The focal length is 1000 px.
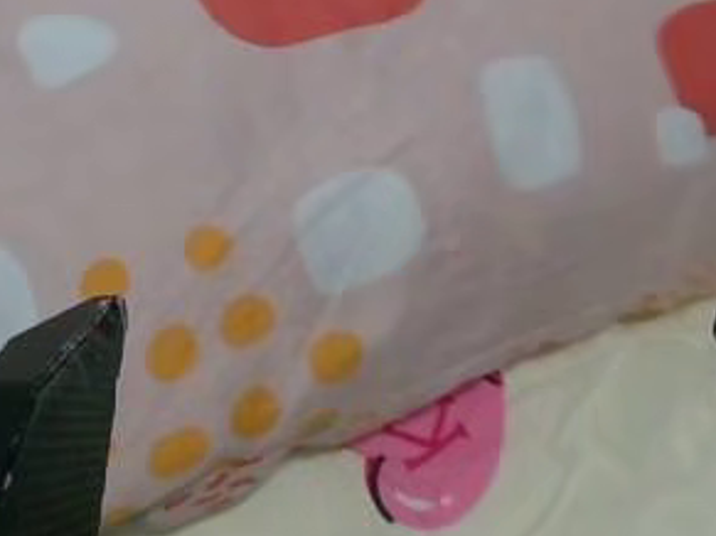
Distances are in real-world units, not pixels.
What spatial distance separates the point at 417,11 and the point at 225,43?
63 mm

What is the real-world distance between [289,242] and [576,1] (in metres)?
0.136

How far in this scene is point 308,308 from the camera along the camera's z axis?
0.908 feet

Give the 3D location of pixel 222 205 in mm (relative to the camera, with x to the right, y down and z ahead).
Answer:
(-36, -17, 267)

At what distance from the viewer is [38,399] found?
0.085 m

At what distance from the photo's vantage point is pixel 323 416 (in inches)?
11.40

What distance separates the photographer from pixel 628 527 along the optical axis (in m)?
0.351

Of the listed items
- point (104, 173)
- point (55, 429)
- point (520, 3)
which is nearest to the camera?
point (55, 429)

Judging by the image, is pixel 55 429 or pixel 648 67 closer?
pixel 55 429

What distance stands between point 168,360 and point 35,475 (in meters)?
0.177

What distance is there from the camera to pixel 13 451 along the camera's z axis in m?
0.079

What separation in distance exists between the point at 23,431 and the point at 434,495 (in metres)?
0.268

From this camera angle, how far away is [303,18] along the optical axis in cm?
29.1

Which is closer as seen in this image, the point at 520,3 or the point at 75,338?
the point at 75,338

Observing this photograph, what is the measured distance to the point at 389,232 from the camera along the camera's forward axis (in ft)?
0.937

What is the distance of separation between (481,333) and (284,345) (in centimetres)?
7.3

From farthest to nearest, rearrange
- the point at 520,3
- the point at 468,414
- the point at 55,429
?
the point at 468,414 → the point at 520,3 → the point at 55,429

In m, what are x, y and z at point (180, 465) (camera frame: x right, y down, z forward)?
(-0.046, 0.052, 0.265)

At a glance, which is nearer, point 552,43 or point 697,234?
point 552,43

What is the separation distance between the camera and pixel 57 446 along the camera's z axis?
89 millimetres

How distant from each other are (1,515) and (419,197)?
8.76 inches

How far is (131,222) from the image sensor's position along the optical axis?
25.9cm

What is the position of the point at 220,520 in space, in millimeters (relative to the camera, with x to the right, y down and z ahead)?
(-42, 78, 315)
